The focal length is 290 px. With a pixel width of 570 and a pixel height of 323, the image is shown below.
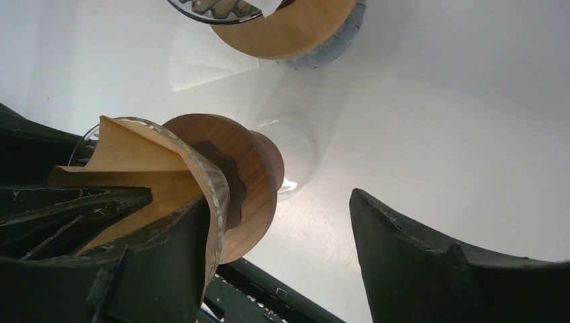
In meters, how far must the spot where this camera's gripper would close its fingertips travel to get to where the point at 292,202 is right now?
0.179

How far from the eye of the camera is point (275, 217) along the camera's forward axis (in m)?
0.335

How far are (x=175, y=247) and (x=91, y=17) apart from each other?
424mm

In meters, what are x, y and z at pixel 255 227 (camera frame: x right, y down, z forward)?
(-0.020, 0.040, 0.176)

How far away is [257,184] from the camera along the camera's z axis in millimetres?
173

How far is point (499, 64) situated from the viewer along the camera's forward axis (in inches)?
9.68

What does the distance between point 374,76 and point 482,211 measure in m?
0.161

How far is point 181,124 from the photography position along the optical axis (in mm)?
185

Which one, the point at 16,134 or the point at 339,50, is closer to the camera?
the point at 16,134

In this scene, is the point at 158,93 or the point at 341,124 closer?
the point at 341,124

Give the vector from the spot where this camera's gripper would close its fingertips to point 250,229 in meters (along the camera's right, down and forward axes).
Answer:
(-0.021, 0.025, 0.027)

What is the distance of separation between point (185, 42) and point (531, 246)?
410 mm

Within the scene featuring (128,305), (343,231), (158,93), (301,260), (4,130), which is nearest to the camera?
(128,305)

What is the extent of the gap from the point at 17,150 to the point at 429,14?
30.8 centimetres

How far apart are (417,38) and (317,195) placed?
180 mm

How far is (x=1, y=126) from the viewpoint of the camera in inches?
4.84

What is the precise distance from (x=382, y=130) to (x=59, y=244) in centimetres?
25.9

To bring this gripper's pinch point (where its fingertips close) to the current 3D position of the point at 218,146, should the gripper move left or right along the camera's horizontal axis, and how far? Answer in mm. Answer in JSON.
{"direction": "left", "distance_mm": 41}

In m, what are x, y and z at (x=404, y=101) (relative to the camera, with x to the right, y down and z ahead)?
(0.111, -0.056, 0.274)

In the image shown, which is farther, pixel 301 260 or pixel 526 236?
pixel 301 260

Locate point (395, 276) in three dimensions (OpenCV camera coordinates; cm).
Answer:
(3.3, 3.6, 8.9)

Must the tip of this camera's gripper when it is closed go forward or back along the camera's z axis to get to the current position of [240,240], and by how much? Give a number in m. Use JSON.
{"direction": "forward", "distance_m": 0.029}

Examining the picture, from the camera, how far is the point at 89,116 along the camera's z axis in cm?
40.5

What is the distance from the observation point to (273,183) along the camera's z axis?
17.7 cm

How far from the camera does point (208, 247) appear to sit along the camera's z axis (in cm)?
12.4

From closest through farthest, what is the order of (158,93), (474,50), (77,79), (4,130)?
(4,130), (474,50), (158,93), (77,79)

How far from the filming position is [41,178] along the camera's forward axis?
151 millimetres
